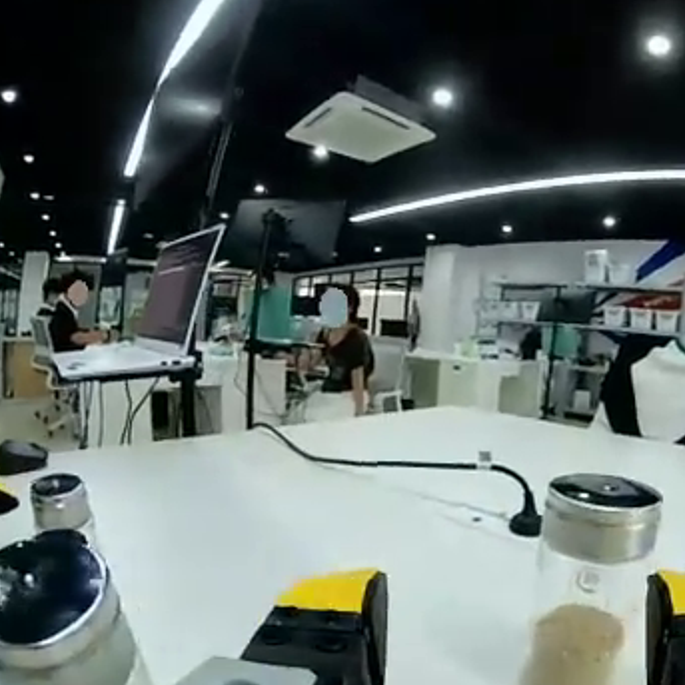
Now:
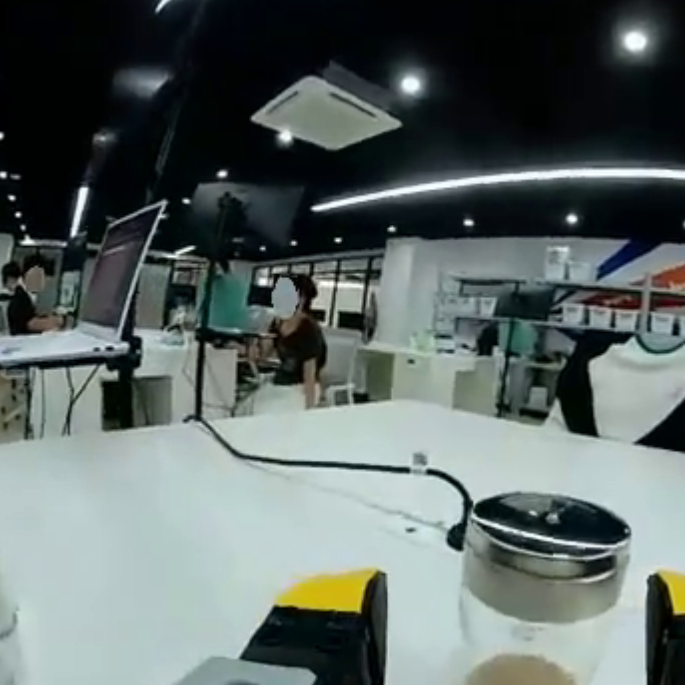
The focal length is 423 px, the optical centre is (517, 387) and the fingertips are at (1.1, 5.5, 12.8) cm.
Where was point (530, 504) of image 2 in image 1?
[589, 481]
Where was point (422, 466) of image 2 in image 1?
[487, 462]
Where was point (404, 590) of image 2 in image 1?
[473, 569]
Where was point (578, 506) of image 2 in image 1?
[626, 483]
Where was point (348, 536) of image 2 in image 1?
[422, 527]
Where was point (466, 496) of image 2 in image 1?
[526, 488]
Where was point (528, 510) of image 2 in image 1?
[588, 486]
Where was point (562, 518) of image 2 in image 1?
[613, 490]
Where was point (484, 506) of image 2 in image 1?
[554, 483]
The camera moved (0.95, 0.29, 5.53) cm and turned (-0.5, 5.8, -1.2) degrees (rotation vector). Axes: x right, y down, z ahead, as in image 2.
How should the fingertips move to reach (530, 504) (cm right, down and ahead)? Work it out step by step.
Same point in image 1: (589, 481)
Lens distortion: small
With the camera's turn undone = (589, 481) rotated by (0.5, -5.8, 1.2) degrees = (544, 477)
Disparity in y = 477 - 504 = -27 px
Pixels from centre = 477 - 387 = 90 px
Depth = (focal length × move down - pixels from centre × move ahead) / disparity = (423 × 0.29 - 90 × 5.53) / (-27) = (122.67 - 497.7) / (-27) = -375.03 / (-27) = 13.9 cm
Right of the camera ≈ 0.4 cm
Down from the camera ≈ 4.0 cm
From the fingertips = (right, down, depth) - fingertips = (0.4, 4.0, 13.9) - (1.1, 5.5, 12.8) = (-0.7, -1.5, 1.1) cm
Would the fingertips close on that exact spot? maybe
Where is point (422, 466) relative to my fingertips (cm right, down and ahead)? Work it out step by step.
Same point in image 1: (487, 462)
Lens distortion: too large to triangulate
Depth by eye ≈ 35.3 cm
Right of the camera ≈ -8.2 cm
Down from the camera ≈ 6.8 cm
From the fingertips = (right, down, depth) - fingertips = (-8.2, 6.8, 35.3) - (1.1, 5.5, 12.8) = (-9.3, 1.3, 22.5) cm
Would the fingertips close on that exact spot? no
